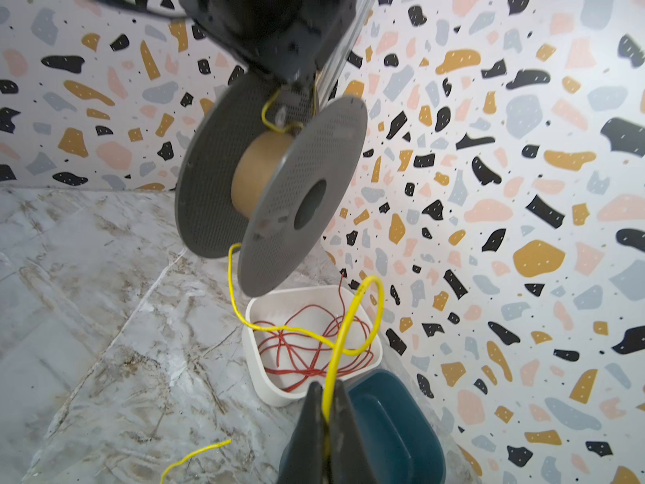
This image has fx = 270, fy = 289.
Input: what is distance of the point at 56,213 to the camera
Tell me briefly.
Output: Roughly 447 mm.
Input: Say which is more distant from the camera: the point at 566,239 or the point at 431,355. Tell me briefly.
Output: Looks like the point at 431,355.
Input: Tell me the distance from the viewpoint to the point at 27,107. Tell me briefly.
Output: It's about 440 mm away.
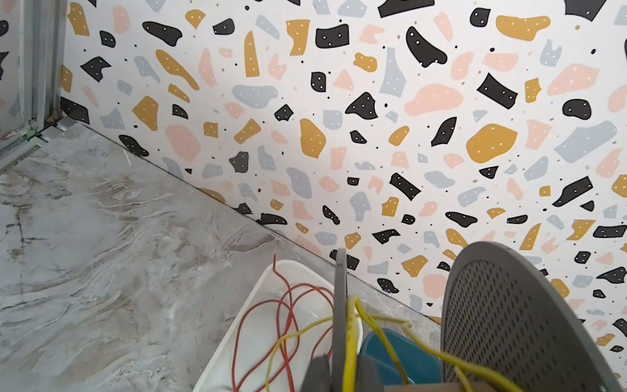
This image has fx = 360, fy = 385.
Input: what is distance of the point at 504,266 to the camera
Tell me briefly.
Output: Roughly 128 mm.
Input: Say which is more distant from the camera: the point at 161,335 or the point at 205,211. Tell me briefly.
Output: Looks like the point at 205,211.
Input: Tell me the distance from the viewpoint to the point at 192,116. Tell me briefly.
Output: It's about 555 mm away.
